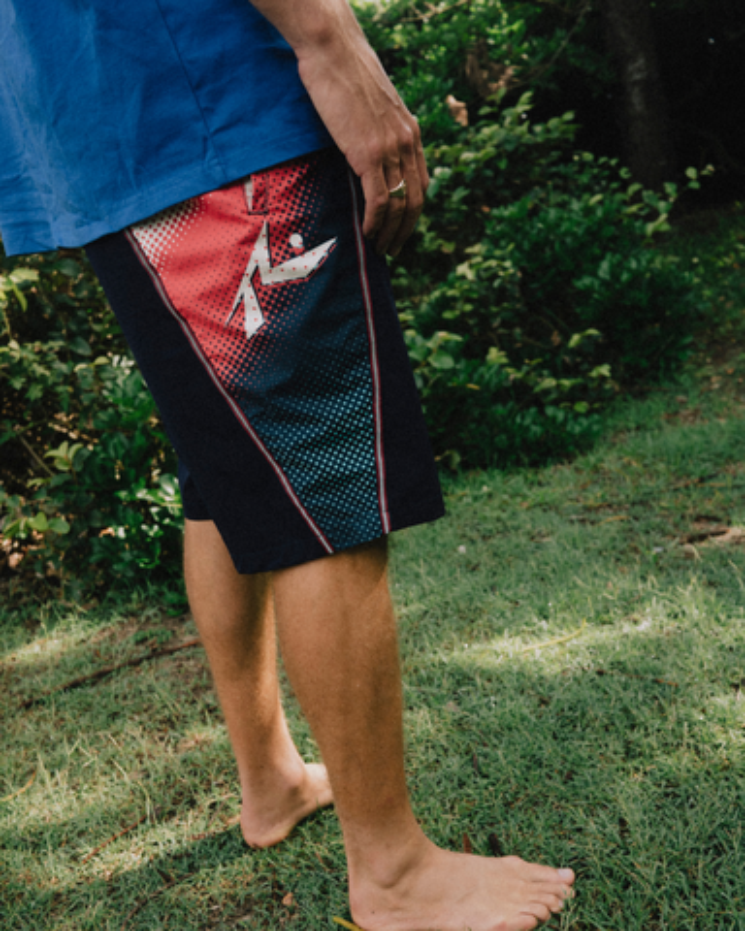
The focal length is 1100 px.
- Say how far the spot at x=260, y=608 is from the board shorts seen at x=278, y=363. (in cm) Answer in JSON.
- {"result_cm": 46.3}
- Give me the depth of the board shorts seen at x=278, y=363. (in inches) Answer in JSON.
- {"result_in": 50.4}
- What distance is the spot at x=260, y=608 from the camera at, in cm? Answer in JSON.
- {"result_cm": 160.4}
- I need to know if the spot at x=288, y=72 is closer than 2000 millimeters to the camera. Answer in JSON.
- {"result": true}
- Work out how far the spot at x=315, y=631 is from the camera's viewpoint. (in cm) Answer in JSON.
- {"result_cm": 136.1}
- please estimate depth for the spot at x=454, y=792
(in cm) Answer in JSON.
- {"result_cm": 169.3}
